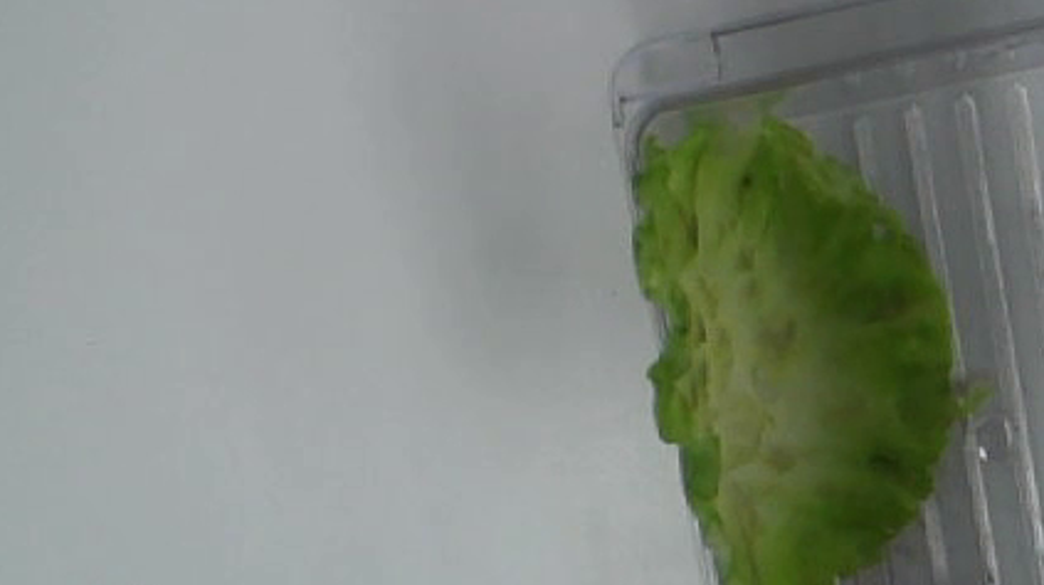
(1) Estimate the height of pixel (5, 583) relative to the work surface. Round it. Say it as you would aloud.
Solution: zero centimetres
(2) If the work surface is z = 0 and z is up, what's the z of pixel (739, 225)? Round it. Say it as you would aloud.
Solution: two centimetres
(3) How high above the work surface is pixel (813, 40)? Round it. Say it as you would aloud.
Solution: four centimetres
